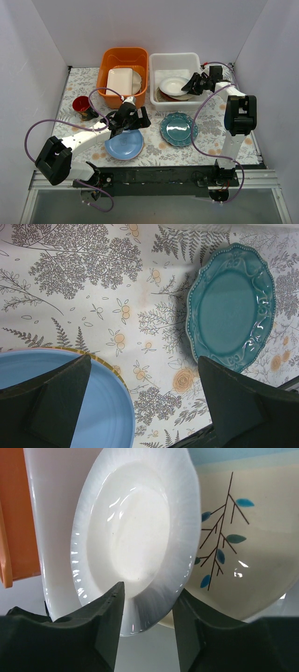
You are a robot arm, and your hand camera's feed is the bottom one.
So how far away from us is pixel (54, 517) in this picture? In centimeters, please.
24.7
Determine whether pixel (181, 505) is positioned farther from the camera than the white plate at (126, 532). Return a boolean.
False
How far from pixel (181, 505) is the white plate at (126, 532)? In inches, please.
3.4
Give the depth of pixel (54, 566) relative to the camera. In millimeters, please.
265
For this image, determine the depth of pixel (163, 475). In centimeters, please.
12.1
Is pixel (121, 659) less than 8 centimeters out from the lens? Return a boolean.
False
